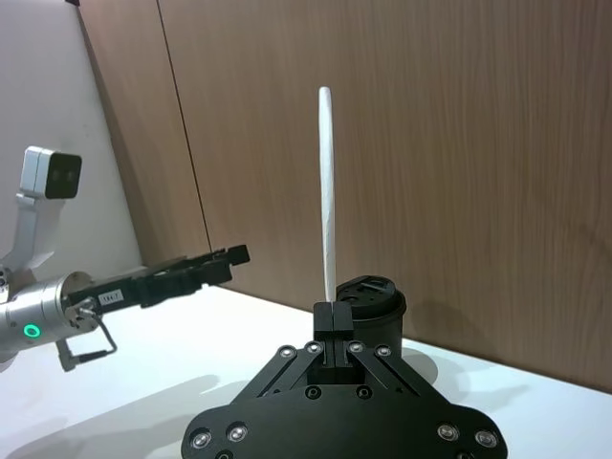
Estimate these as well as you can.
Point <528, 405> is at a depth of 36.4 cm.
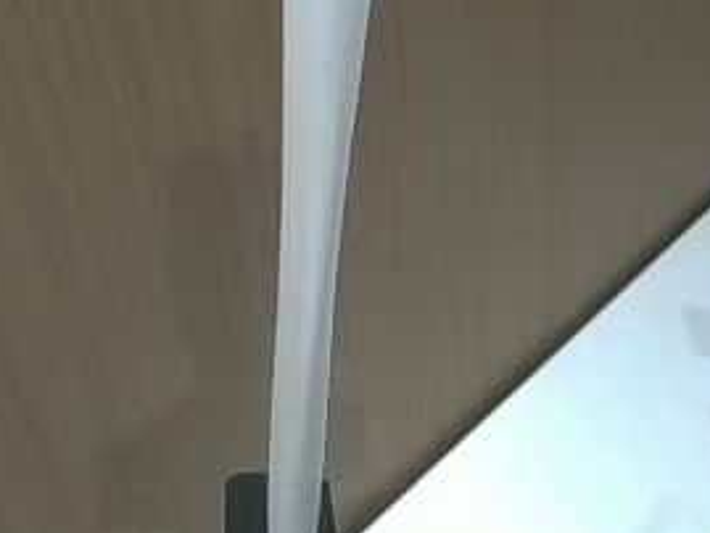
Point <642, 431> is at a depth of 47.7 cm.
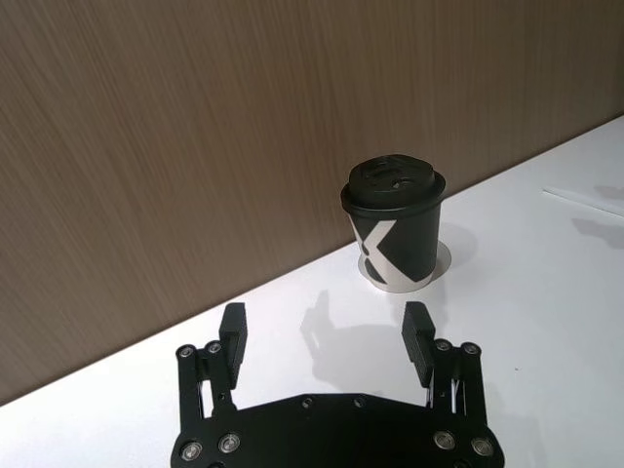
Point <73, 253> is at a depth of 31.6 cm.
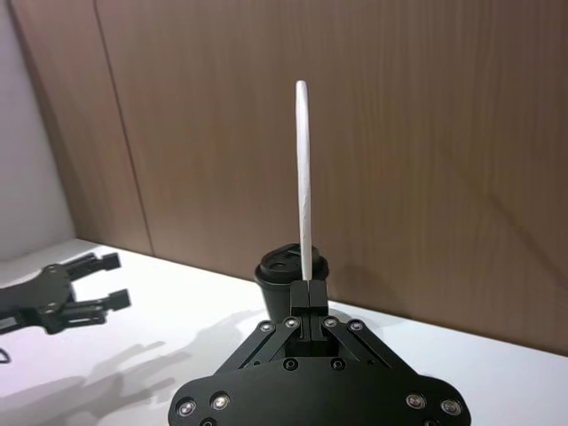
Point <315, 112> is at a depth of 42.3 cm.
